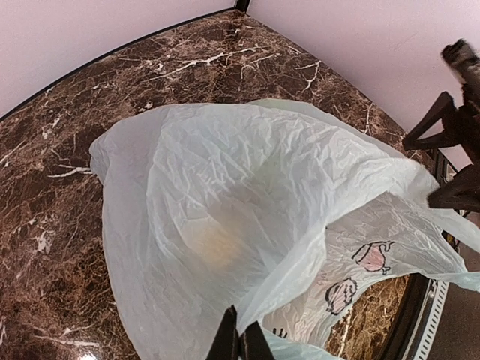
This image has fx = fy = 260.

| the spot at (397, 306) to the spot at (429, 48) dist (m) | 0.580 |
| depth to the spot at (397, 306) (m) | 0.328 |
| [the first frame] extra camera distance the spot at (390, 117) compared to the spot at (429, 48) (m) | 0.191 |
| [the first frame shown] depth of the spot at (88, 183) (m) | 0.307 |
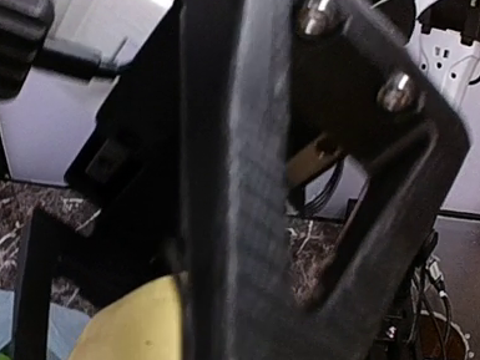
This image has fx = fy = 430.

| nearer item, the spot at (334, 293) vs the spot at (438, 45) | spot at (334, 293) |
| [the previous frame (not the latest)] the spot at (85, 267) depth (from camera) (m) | 0.260 |
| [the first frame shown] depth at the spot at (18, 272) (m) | 0.227 |
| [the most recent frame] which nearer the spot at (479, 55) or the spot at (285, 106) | spot at (285, 106) |
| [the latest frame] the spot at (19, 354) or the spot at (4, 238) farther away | spot at (4, 238) |
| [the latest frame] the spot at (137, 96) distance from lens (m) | 0.106 |
